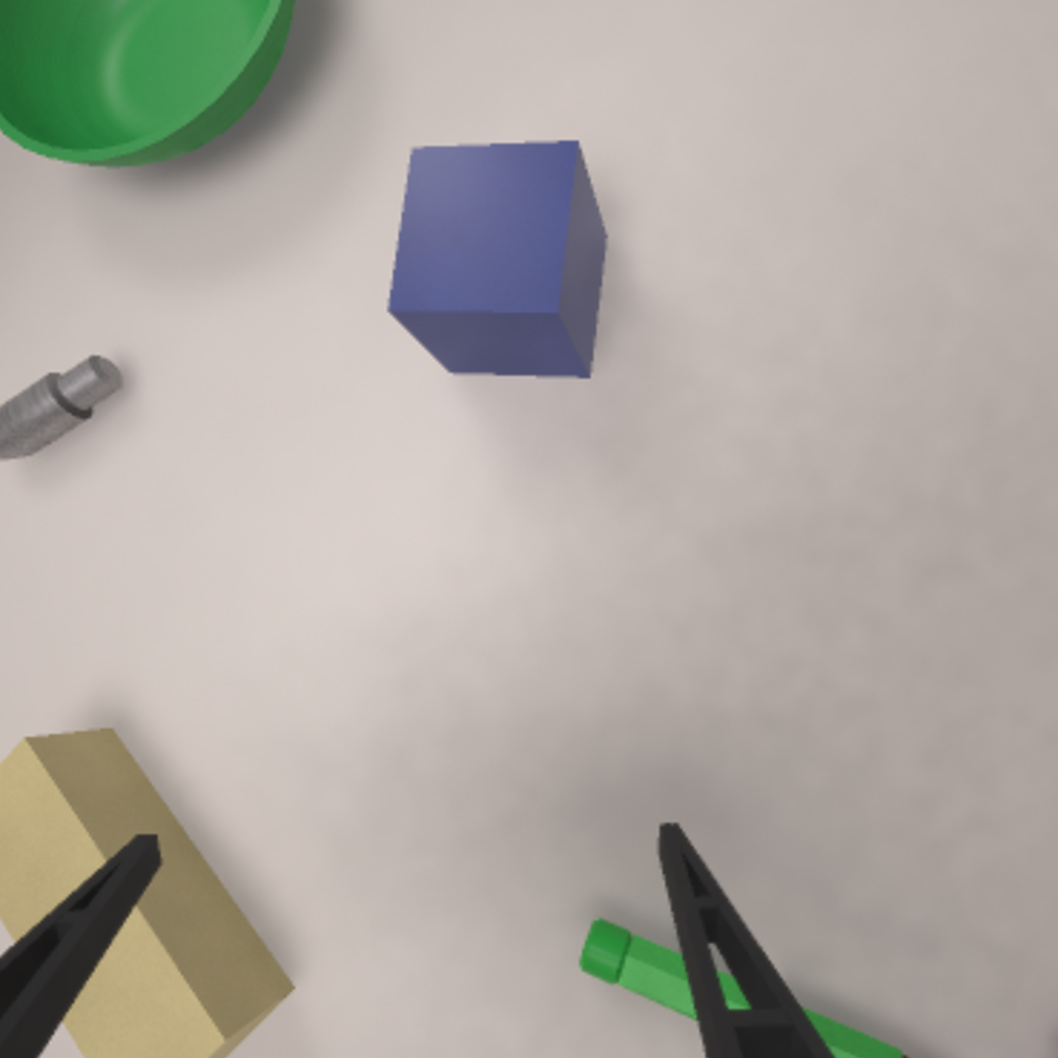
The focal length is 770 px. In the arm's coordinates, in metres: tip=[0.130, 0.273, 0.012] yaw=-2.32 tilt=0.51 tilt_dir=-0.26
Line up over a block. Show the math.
Block: at (170, 941)
Where the gripper would land: (496, 794)
Offset right in the image ≈ -0.064 m
Offset up in the image ≈ -0.028 m
Image right, in the arm's axes = (cos(yaw), sin(yaw)) = (cos(-2.32), sin(-2.32)) = (-0.681, -0.732)
Image up, in the arm's axes = (-sin(yaw), cos(yaw)) = (0.732, -0.681)
Move = offset right × image right + offset up × image up = -0.064 × (-0.681, -0.732) + (-0.028) × (0.732, -0.681) = (0.023, 0.066) m
New position = tip + move = (0.130, 0.273) + (0.023, 0.066) = (0.153, 0.339) m
Distance to move = √(0.023² + 0.066²) = 0.070 m
Lined up to begin with (within 0.02 m)? 0.070 ≥ 0.02, so no
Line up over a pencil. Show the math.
Pencil: at (666, 984)
Where the gripper would land: (496, 794)
Offset right in the image ≈ 0.038 m
Offset up in the image ≈ -0.034 m
Image right, in the arm's axes = (cos(yaw), sin(yaw)) = (cos(-2.32), sin(-2.32)) = (-0.681, -0.732)
Image up, in the arm's axes = (-sin(yaw), cos(yaw)) = (0.732, -0.681)
Move = offset right × image right + offset up × image up = 0.038 × (-0.681, -0.732) + (-0.034) × (0.732, -0.681) = (-0.051, -0.005) m
New position = tip + move = (0.130, 0.273) + (-0.051, -0.005) = (0.079, 0.268) m
Distance to move = √((-0.051)² + (-0.005)²) = 0.051 m
Lined up to begin with (within 0.02 m)? 0.051 ≥ 0.02, so no
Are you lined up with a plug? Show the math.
Plug: at (47, 408)
Where the gripper would land: (496, 794)
Offset right in the image ≈ -0.118 m
Offset up in the image ≈ 0.096 m
Image right, in the arm's axes = (cos(yaw), sin(yaw)) = (cos(-2.32), sin(-2.32)) = (-0.681, -0.732)
Image up, in the arm's axes = (-sin(yaw), cos(yaw)) = (0.732, -0.681)
Move = offset right × image right + offset up × image up = -0.118 × (-0.681, -0.732) + 0.096 × (0.732, -0.681) = (0.151, 0.021) m
New position = tip + move = (0.130, 0.273) + (0.151, 0.021) = (0.281, 0.294) m
Distance to move = √(0.151² + 0.021²) = 0.152 m
Lined up (within 0.02 m)? 0.152 ≥ 0.02, so no
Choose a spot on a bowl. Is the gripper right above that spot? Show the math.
Bowl: at (121, 73)
Where the gripper would land: (496, 794)
Offset right in the image ≈ -0.111 m
Offset up in the image ≈ 0.200 m
Image right, in the arm's axes = (cos(yaw), sin(yaw)) = (cos(-2.32), sin(-2.32)) = (-0.681, -0.732)
Image up, in the arm's axes = (-sin(yaw), cos(yaw)) = (0.732, -0.681)
Move = offset right × image right + offset up × image up = -0.111 × (-0.681, -0.732) + 0.200 × (0.732, -0.681) = (0.222, -0.055) m
New position = tip + move = (0.130, 0.273) + (0.222, -0.055) = (0.352, 0.218) m
Distance to move = √(0.222² + (-0.055)²) = 0.229 m
Lined up (within 0.02 m)? 0.229 ≥ 0.02, so no
